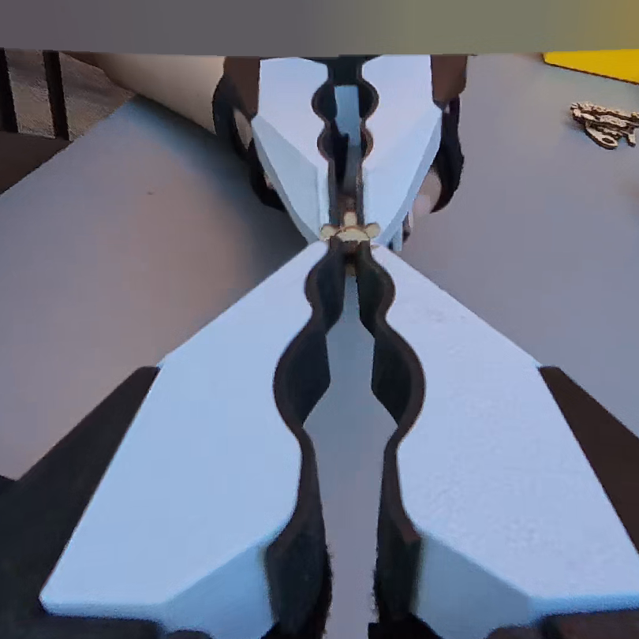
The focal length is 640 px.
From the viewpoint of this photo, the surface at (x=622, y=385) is 285 millimetres away.
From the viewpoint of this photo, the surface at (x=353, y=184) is 196 millimetres away.
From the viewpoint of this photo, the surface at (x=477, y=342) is 99 millimetres away.
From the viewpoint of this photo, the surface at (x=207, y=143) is 400 millimetres away.
